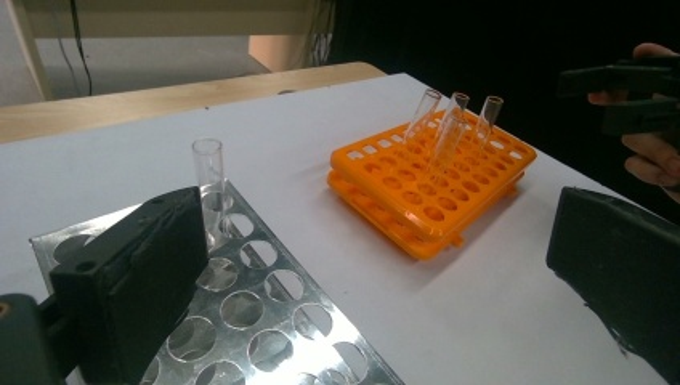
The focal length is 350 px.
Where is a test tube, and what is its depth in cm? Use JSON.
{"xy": [454, 122], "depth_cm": 27.3}
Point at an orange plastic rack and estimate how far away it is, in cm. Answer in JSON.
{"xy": [420, 207], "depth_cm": 28.2}
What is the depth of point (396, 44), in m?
1.432
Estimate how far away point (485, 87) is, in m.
1.170
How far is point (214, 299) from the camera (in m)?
0.158
